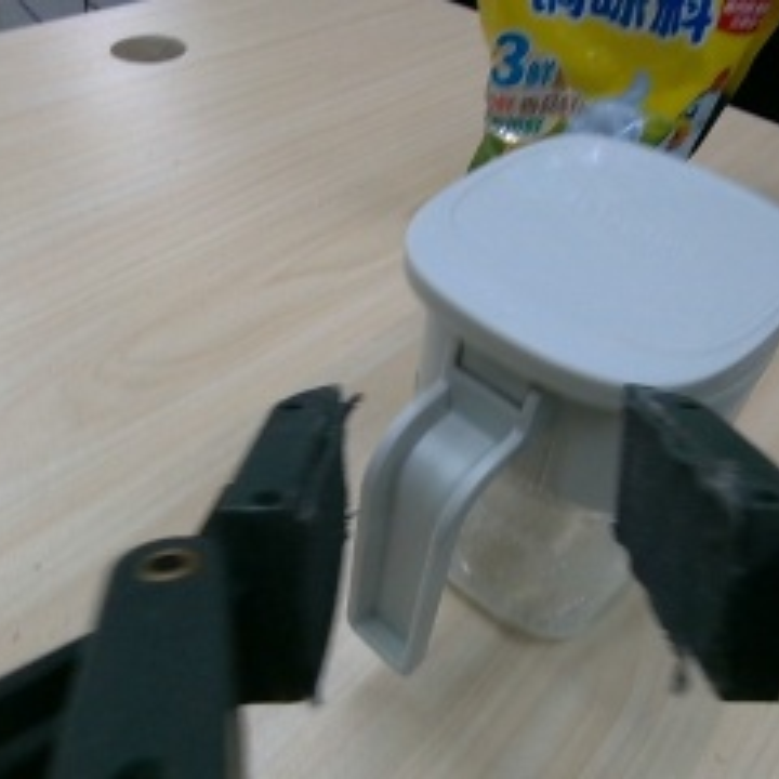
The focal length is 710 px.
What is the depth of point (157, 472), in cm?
23.6
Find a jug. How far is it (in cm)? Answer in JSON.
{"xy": [585, 391], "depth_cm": 12.7}
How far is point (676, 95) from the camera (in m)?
0.272
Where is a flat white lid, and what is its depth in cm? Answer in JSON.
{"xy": [618, 245], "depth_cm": 15.2}
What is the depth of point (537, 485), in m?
0.158
